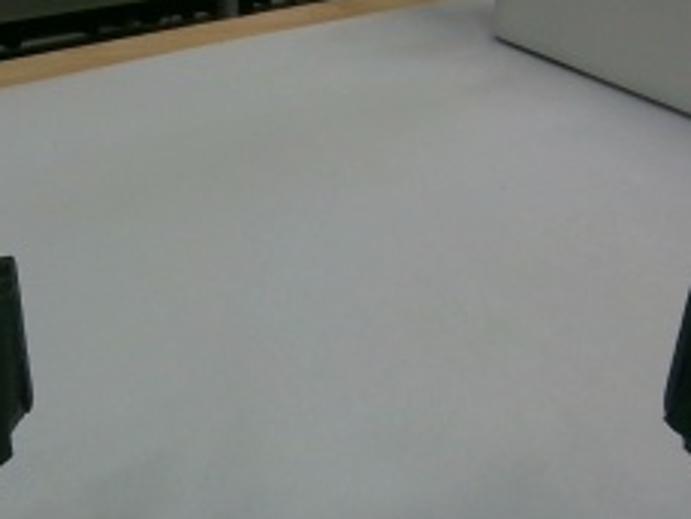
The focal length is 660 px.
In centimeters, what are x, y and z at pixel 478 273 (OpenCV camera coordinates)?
(5.2, 0.6, 26.7)

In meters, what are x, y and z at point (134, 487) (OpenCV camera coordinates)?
(-0.059, 0.064, 0.177)

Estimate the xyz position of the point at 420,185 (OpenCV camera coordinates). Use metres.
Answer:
(0.035, -0.035, 0.318)

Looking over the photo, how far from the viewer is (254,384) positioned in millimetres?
211

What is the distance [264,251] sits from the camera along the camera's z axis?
267 mm

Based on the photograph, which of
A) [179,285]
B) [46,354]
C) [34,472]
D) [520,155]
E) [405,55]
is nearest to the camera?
[34,472]

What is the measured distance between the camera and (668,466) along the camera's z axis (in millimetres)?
202

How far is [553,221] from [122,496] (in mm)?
216

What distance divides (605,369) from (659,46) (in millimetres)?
246

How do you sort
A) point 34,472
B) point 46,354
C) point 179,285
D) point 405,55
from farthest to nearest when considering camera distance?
point 405,55 > point 179,285 > point 46,354 > point 34,472

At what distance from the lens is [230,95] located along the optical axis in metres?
0.387

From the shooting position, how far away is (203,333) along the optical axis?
22.7 centimetres

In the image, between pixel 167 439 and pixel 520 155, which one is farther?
pixel 520 155

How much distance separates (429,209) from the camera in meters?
0.302

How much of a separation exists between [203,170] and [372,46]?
0.667ft

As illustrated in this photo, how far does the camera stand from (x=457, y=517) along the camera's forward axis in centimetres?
18.1

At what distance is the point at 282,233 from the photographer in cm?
27.8

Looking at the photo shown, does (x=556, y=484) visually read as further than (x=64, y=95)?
No

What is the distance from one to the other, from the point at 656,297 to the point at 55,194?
0.258m

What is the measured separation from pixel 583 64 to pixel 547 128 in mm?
88

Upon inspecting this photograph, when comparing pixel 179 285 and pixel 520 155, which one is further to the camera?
pixel 520 155

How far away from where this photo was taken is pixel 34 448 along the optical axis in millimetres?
184

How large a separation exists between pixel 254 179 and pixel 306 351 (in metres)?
0.116
